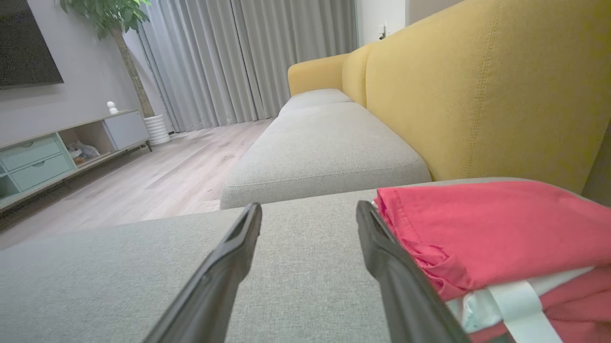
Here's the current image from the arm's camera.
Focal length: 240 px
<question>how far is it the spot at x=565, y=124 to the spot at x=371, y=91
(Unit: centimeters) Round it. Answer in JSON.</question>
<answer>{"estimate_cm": 97}</answer>
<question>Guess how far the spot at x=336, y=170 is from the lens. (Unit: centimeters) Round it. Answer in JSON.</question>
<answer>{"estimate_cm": 58}</answer>
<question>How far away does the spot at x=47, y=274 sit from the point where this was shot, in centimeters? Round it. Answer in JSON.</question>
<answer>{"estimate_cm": 31}</answer>
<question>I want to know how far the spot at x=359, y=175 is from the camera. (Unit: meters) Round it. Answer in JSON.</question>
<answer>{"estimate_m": 0.57}</answer>
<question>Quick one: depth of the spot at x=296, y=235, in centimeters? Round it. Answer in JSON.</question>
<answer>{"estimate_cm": 30}</answer>
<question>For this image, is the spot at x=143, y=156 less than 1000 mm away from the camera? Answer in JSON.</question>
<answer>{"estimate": false}</answer>
